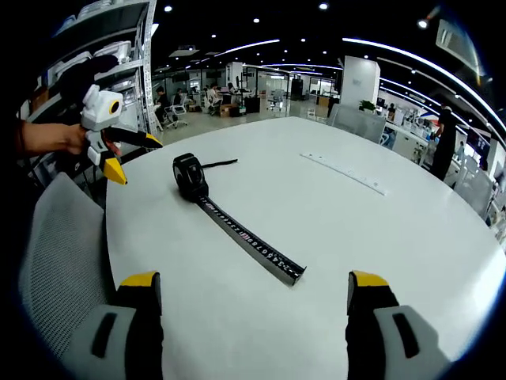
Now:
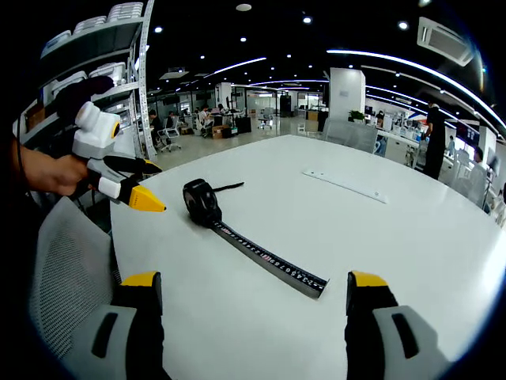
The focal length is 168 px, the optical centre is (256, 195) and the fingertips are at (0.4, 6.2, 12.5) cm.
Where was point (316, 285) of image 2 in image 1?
[291, 271]
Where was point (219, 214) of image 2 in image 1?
[205, 189]
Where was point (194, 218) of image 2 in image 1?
[182, 192]
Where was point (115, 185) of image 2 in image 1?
[97, 155]
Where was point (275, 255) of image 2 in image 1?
[254, 235]
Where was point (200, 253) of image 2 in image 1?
[183, 228]
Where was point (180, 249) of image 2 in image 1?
[164, 223]
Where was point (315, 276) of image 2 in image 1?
[292, 262]
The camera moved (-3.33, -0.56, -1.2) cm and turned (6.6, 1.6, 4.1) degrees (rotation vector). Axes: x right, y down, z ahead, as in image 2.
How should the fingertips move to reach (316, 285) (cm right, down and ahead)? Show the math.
In image 1: (291, 271)
Lens distortion: too large to triangulate
Depth by eye ≈ 19.4 cm
Right of the camera ≈ 8.2 cm
Down from the camera ≈ 12.3 cm
Offset = (right, down, depth) - fingertips = (8.2, 12.3, 19.4) - (0.4, 6.2, 12.5) = (7.8, 6.1, 6.9) cm
Is that point where the fingertips would close? no
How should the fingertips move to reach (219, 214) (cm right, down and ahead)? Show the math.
In image 1: (205, 189)
Lens distortion: small
Corrected for the turn = (205, 189) rotated by (-6.6, -1.6, -4.1) degrees = (200, 212)
Parallax in x = 200 - 219 = -19 px
Pixels from centre = 200 - 256 = -56 px
Depth = (focal length * move right - pixels from centre * move ahead) / parallax = (168 * (-3.33) - (-56) * (-1.2)) / (-19) = (-559.44 - 67.2) / (-19) = -626.64 / (-19) = 33.0 cm
Right of the camera ≈ -7.4 cm
Down from the camera ≈ 4.0 cm
Offset = (right, down, depth) - fingertips = (-7.4, 4.0, 33.0) - (0.4, 6.2, 12.5) = (-7.8, -2.2, 20.5) cm
Is that point where the fingertips would close? no
